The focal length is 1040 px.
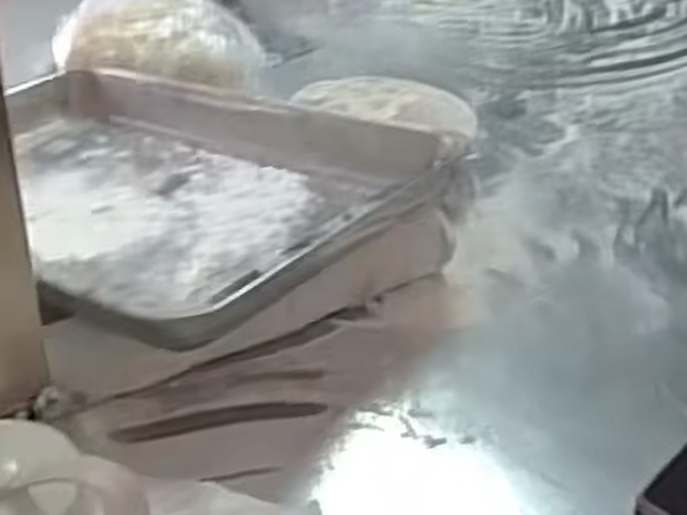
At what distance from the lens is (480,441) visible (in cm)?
68.1

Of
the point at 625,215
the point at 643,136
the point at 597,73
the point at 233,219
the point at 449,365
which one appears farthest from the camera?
the point at 597,73

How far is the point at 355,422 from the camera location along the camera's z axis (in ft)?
2.275

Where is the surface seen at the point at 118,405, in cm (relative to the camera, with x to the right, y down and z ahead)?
(-15.2, 10.0, 69.1)

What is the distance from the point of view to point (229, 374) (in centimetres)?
74.6

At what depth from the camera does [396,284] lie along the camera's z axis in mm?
809

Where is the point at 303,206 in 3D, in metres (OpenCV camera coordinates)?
(-0.032, -0.040, 0.816)

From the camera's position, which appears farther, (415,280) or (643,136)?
(643,136)

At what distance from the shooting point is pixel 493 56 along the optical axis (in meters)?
1.164

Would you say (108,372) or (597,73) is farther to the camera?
(597,73)

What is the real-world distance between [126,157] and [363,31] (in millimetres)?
396

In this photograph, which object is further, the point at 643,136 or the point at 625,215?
the point at 643,136

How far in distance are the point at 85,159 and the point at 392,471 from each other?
17.52 inches

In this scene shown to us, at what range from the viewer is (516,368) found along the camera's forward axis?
0.733m

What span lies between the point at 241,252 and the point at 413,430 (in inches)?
7.26

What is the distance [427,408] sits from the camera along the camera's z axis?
2.288 feet

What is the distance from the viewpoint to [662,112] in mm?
1049

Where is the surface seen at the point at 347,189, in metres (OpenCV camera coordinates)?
(0.003, -0.055, 0.834)

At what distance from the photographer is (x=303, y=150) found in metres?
0.887

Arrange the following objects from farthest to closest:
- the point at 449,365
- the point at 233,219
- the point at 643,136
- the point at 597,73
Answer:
1. the point at 597,73
2. the point at 643,136
3. the point at 233,219
4. the point at 449,365

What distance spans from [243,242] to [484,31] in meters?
0.569

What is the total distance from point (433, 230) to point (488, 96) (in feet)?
1.015

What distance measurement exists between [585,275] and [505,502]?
248 millimetres
